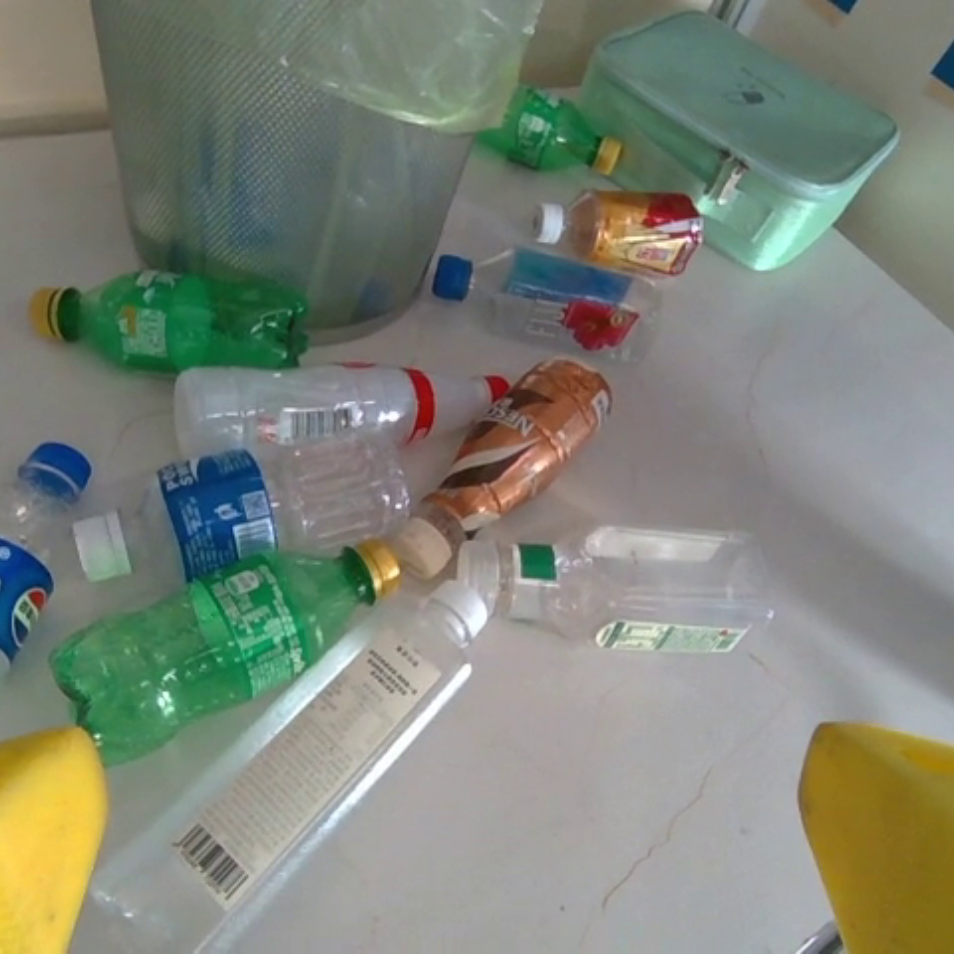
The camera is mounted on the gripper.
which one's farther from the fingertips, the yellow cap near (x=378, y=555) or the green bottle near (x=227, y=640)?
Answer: The yellow cap.
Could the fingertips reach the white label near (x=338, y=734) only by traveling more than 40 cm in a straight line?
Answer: Nope.
